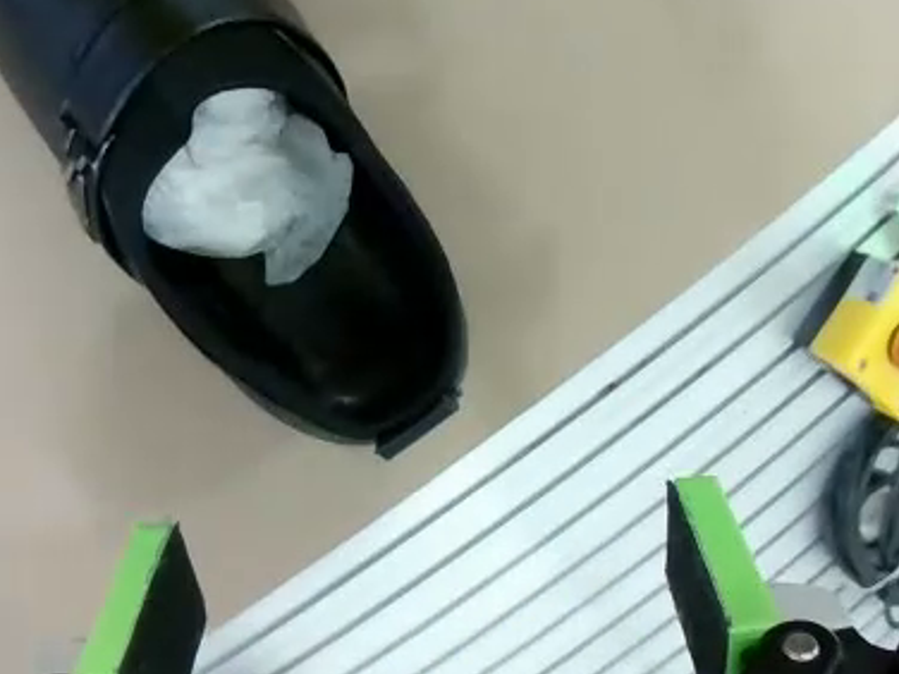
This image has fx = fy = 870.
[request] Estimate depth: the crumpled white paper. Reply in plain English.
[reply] Roughly 22.7cm from the viewpoint.
